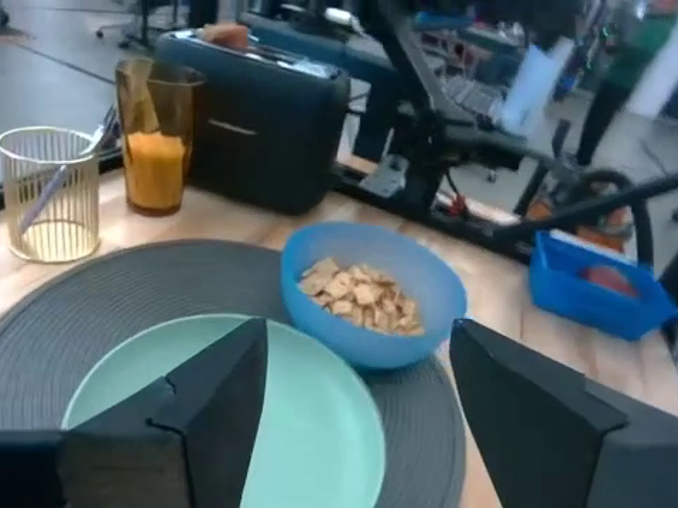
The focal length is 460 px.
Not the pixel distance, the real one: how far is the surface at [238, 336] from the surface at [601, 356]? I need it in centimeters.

As the crow flies, the surface at [238, 336] to the surface at [601, 356] is 53.5 centimetres.

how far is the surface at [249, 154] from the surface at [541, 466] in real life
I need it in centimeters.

Measured in 3D, the distance from the surface at [541, 466] to the surface at [249, 154] is 53.8 centimetres.

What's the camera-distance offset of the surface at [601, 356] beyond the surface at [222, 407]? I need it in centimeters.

The range offset of the surface at [601, 356] beyond the surface at [222, 407] is 44.5 centimetres.

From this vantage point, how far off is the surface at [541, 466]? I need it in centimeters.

In camera coordinates, the surface at [541, 466] has a depth of 7.2 centimetres.

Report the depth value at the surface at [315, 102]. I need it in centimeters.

In camera coordinates, the surface at [315, 102] has a depth of 53.2 centimetres.

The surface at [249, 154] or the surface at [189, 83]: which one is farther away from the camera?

Between the surface at [249, 154] and the surface at [189, 83], the greater distance from the camera belongs to the surface at [249, 154].

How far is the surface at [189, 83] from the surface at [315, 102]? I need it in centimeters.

The distance of the surface at [189, 83] from the surface at [315, 102] is about 14.4 centimetres.

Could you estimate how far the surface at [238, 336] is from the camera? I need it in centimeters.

The camera is separated from the surface at [238, 336] by 9.3 centimetres.

